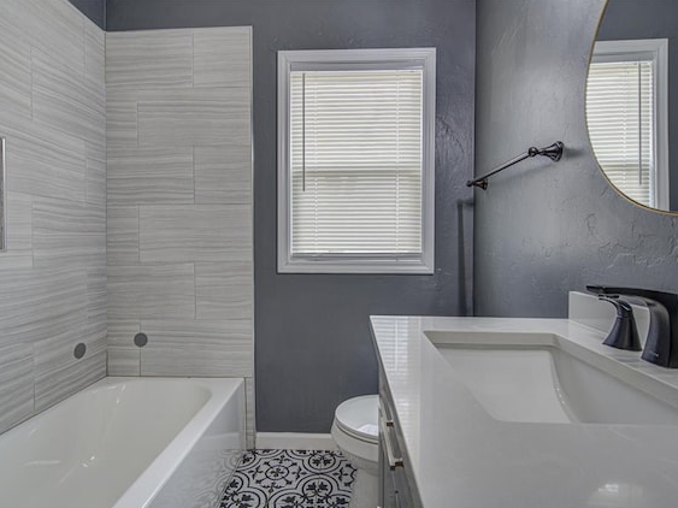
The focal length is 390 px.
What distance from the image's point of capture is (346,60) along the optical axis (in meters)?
2.07

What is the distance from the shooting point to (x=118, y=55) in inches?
82.1

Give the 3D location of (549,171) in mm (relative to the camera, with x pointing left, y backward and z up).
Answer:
(-731, -1365, 287)

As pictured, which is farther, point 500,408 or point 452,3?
point 452,3

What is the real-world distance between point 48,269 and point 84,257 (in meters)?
0.25

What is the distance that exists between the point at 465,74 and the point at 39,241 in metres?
2.21

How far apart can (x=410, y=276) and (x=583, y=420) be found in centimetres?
129

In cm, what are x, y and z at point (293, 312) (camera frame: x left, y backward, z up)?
(25, -212, -32)

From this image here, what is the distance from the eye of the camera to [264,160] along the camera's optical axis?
2103 millimetres

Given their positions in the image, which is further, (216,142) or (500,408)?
(216,142)

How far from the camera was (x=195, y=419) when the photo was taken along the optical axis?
5.17ft

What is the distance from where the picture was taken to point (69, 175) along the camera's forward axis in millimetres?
1809

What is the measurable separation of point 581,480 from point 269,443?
6.54 feet

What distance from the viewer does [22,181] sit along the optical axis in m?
1.54

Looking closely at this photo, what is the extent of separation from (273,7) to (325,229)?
123 centimetres

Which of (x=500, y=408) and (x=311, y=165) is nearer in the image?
(x=500, y=408)

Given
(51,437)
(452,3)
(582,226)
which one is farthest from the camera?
(452,3)

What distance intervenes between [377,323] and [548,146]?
0.87 metres

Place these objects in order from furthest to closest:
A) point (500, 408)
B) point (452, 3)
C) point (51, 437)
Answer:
point (452, 3) → point (51, 437) → point (500, 408)

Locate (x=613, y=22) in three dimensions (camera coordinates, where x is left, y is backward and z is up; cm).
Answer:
(-69, -100, 59)

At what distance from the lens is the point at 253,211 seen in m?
2.10

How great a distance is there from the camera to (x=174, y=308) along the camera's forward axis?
211cm

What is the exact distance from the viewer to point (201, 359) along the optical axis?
6.95 ft
